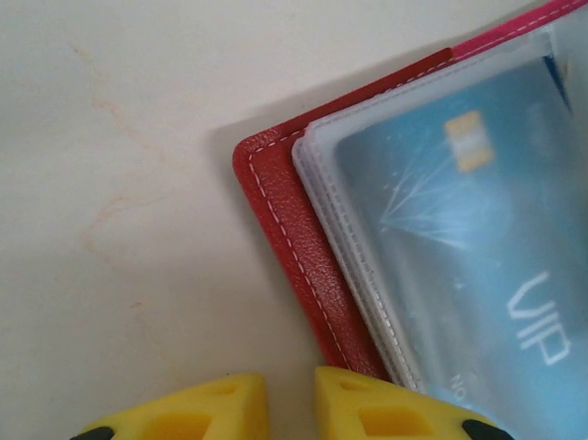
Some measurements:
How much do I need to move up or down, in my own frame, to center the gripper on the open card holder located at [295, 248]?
up: 3.5 cm

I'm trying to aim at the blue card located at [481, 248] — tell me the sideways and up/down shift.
right: 3.9 cm and up: 3.6 cm

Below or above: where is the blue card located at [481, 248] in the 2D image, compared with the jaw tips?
above

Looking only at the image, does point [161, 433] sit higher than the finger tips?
no

